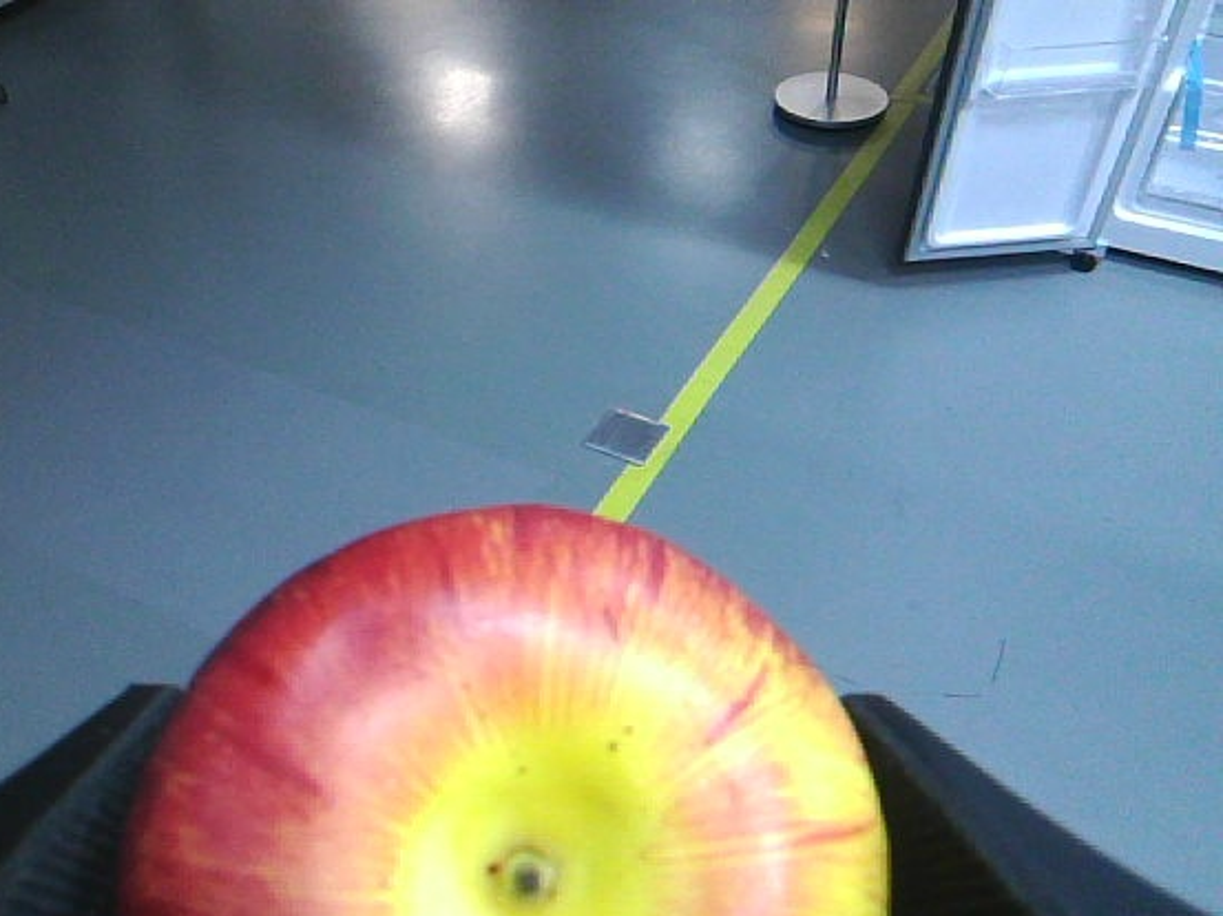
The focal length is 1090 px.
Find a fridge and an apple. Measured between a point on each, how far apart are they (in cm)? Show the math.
Fridge: pixel (1078, 111), depth ~ 192.7 cm
Apple: pixel (507, 790), depth ~ 9.6 cm
Gap across the image ~ 122.1 cm
Depth gap = 192.7 - 9.6 = 183.1 cm
Straight-line distance = sqrt(gap across the image**2 + depth gap**2) = sqrt(122.1**2 + 183.1**2) = 220.1 cm
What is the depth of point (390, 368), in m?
2.043
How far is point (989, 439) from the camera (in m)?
1.826
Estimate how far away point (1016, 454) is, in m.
1.797
